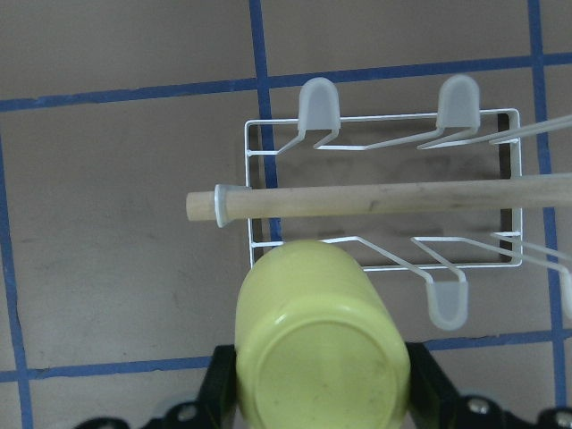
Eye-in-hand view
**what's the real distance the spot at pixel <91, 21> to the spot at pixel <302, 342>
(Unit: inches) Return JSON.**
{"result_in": 13.8}

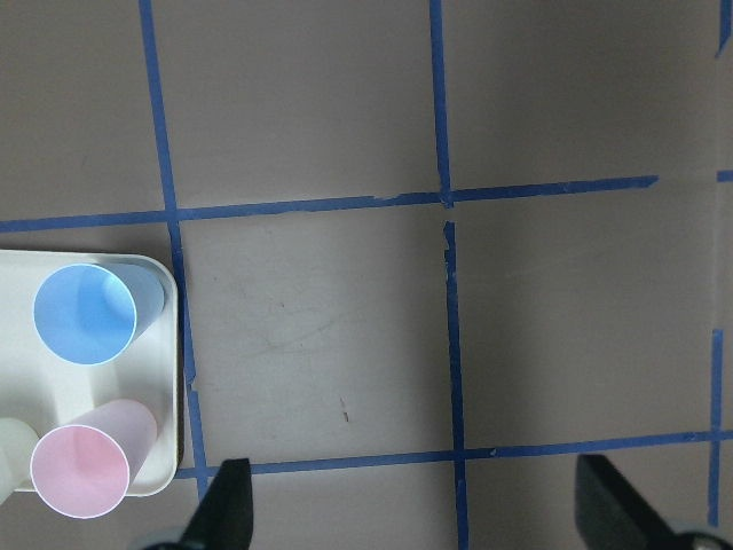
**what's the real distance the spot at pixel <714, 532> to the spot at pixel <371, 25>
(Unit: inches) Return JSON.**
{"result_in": 22.4}

